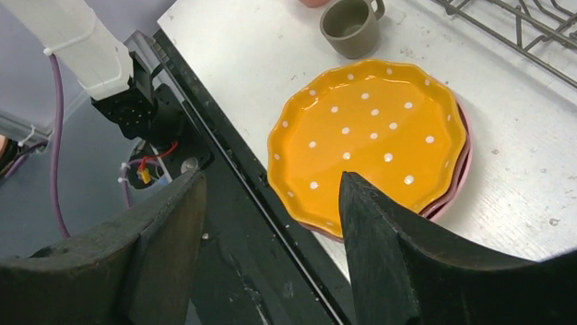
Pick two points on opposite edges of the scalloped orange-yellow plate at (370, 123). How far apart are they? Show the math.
Real size ~ 19.3 cm
Edges: (267, 176), (458, 113)
Size in pixels = sqrt((458 - 267)**2 + (176 - 113)**2) = 201 px
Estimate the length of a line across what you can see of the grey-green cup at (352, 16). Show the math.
Real size ~ 7.4 cm
Edges: (339, 0), (375, 46)
Size in pixels = sqrt((375 - 339)**2 + (46 - 0)**2) = 58 px
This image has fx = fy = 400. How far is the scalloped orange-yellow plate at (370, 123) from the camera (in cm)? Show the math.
Depth = focal length * real size / size in pixels = 400 * 19.3 / 201 = 38.4 cm
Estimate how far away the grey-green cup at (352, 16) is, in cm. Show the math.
Depth = focal length * real size / size in pixels = 400 * 7.4 / 58 = 51.0 cm
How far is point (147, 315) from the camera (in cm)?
8.1
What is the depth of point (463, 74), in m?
0.436
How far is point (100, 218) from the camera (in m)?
0.627
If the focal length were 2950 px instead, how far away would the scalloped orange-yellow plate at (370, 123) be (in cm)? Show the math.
Depth = focal length * real size / size in pixels = 2950 * 19.3 / 201 = 283.3 cm
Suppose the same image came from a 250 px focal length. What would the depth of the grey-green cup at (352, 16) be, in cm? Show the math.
Depth = focal length * real size / size in pixels = 250 * 7.4 / 58 = 31.9 cm
